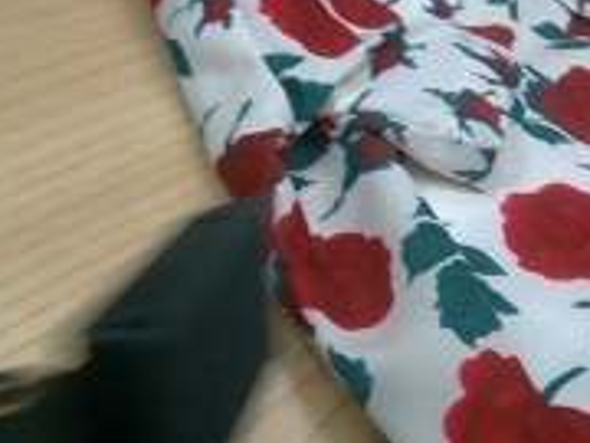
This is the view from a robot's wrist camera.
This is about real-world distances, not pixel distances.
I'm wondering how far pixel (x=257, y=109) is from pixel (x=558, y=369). 8.5 centimeters.
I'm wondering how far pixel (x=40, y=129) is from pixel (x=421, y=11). 11.5 centimeters.
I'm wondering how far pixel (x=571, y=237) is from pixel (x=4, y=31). 15.8 centimeters.
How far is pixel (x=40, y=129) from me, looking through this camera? 18.3 centimeters.
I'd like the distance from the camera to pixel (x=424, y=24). 20.6 centimeters.
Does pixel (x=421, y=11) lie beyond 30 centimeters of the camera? No.
